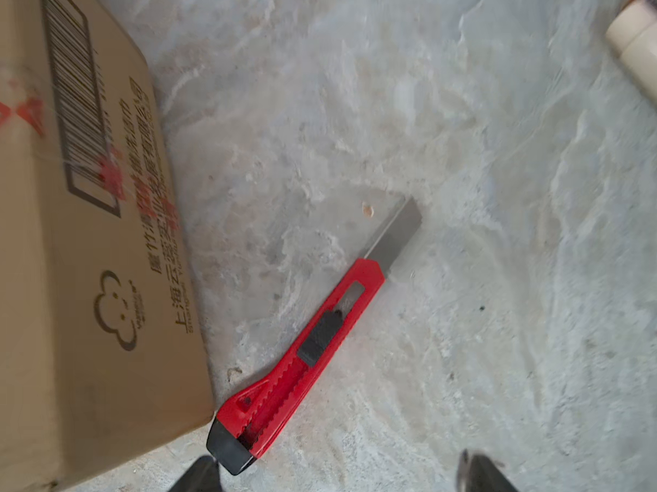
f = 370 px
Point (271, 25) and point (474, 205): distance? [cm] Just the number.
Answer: 21.8
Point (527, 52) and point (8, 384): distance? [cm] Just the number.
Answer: 35.8
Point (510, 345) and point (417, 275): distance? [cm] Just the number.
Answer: 7.3
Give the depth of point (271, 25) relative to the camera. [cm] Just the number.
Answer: 31.9
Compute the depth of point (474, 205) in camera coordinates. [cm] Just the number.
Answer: 26.0
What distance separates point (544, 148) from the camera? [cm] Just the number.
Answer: 26.5
